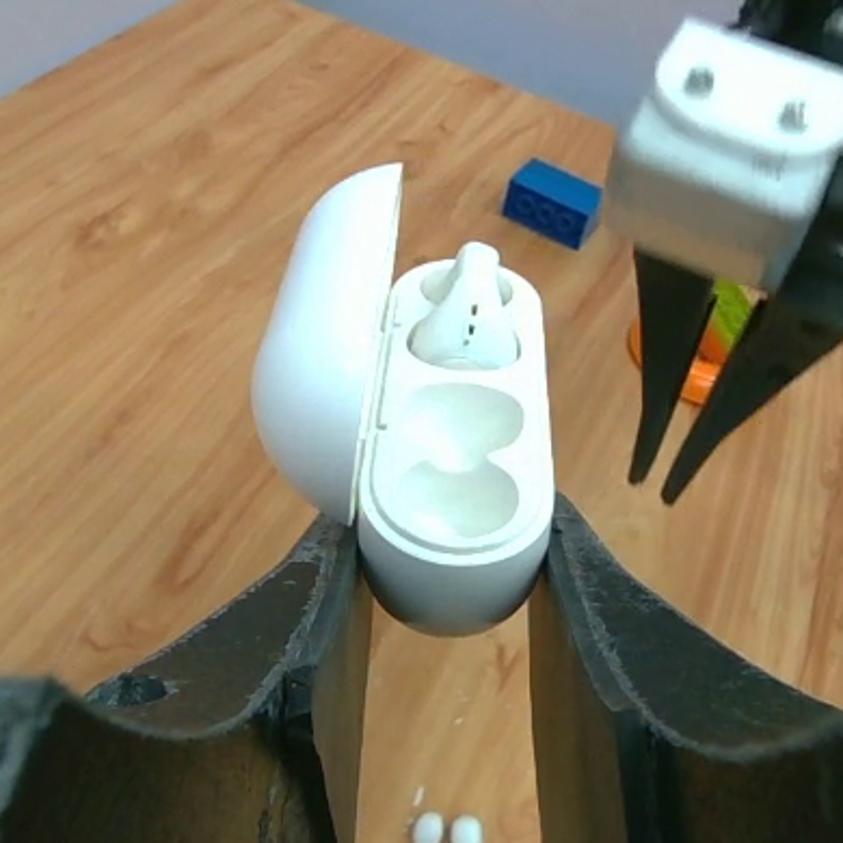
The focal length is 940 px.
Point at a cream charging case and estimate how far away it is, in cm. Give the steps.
Pixel: (405, 437)
Endpoints: (298, 238), (541, 556)
Apparent span = √((541 − 298)² + (556 − 238)²) = 400 px
Actual span ≈ 5.1 cm
Distance = focal length × actual span ÷ apparent span = 940 × 5.1 ÷ 400 = 12.0 cm
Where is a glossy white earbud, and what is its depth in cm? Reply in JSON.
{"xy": [424, 833], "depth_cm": 37.9}
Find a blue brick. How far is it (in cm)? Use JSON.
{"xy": [552, 199], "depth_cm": 65.6}
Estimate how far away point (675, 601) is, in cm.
48.5
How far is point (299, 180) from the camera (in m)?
0.673
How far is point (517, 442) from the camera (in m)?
0.119
